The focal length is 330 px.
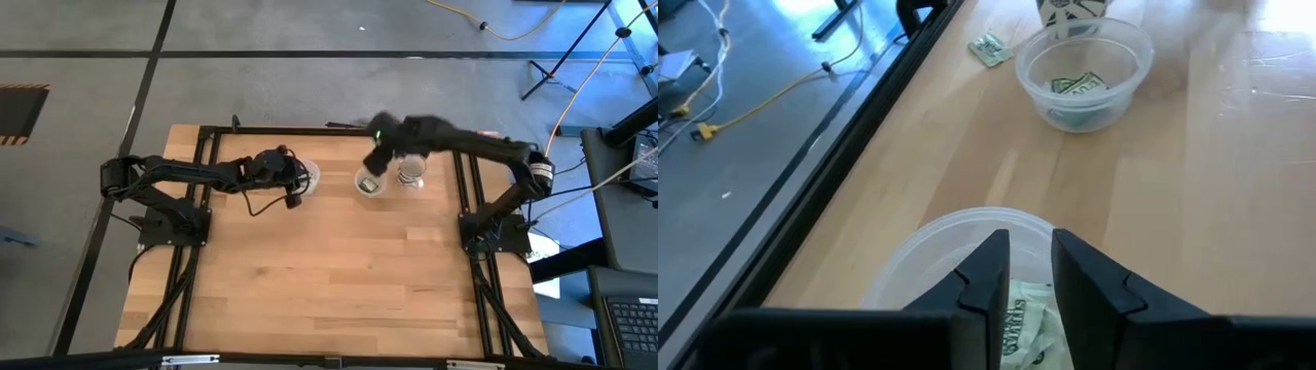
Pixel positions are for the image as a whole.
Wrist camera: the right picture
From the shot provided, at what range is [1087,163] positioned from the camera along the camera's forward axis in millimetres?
271

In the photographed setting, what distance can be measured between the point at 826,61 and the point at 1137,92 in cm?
238.3

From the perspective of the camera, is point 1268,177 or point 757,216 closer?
point 1268,177

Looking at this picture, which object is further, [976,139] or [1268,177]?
[976,139]

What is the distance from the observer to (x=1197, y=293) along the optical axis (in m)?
0.20

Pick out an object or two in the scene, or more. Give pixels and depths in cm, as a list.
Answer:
- green sachet (1074, 86): 30.8 cm

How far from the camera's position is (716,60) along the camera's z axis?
2.54 meters

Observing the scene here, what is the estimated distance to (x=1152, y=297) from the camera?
0.06 meters

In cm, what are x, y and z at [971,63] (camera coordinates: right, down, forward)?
(-2.2, -14.4, 38.3)

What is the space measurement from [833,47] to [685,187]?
1.23 m

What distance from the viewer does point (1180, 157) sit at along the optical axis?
25.5 cm

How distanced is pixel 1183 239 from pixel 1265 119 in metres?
0.13

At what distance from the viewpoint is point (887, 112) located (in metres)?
0.36

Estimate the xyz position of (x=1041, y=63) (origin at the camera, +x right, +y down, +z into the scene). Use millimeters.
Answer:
(48, -114, 304)

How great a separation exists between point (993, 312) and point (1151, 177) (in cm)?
22.2

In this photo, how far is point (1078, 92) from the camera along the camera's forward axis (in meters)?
0.30

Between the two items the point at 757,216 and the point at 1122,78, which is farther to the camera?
the point at 757,216

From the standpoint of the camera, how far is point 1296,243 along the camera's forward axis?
0.20 m
